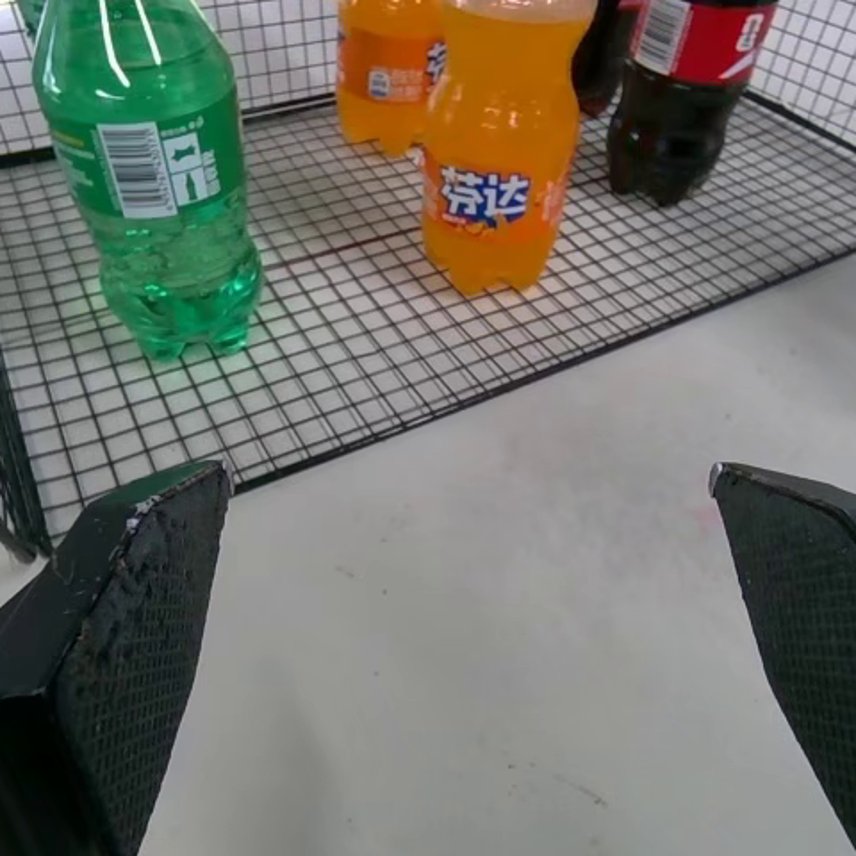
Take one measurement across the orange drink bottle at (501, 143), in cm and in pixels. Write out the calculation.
Real size ≈ 5.7 cm
Edge pixels: (425, 133), (572, 153)
Apparent size = √((572 − 425)² + (153 − 133)²) = 148 px
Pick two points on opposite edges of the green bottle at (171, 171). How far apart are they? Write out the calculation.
Real size ≈ 5.5 cm
Edge pixels: (70, 186), (243, 162)
Apparent size = √((243 − 70)² + (186 − 162)²) = 175 px
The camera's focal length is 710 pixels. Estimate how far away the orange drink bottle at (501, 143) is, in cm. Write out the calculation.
Depth = focal length × real size ÷ apparent size = 710 × 5.7 ÷ 148 = 27.3 cm
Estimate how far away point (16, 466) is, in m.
0.234
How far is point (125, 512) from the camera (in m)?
0.074
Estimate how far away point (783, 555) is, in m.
0.085
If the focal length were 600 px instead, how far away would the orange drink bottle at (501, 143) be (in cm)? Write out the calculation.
Depth = focal length × real size ÷ apparent size = 600 × 5.7 ÷ 148 = 23.1 cm
